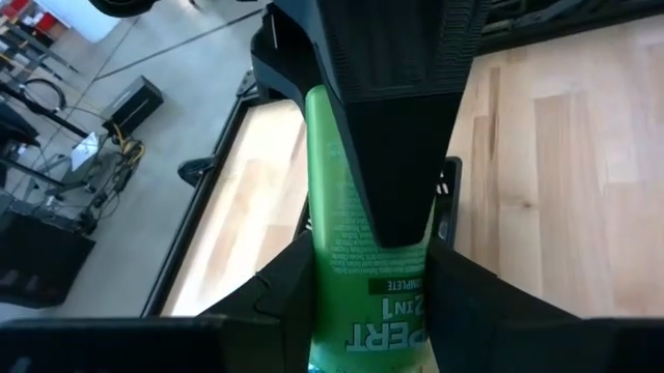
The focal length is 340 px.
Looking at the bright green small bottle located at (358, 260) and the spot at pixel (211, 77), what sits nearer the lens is the bright green small bottle located at (358, 260).
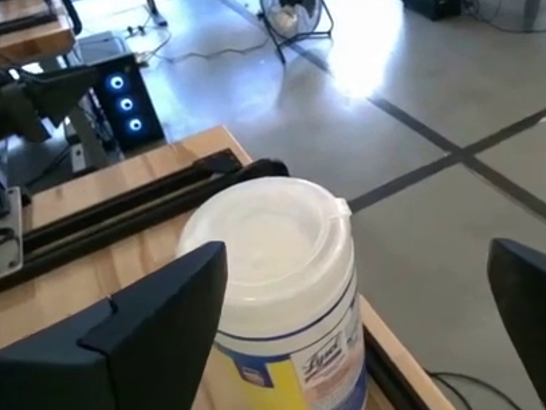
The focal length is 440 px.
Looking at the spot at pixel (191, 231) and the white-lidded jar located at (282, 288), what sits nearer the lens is the white-lidded jar located at (282, 288).
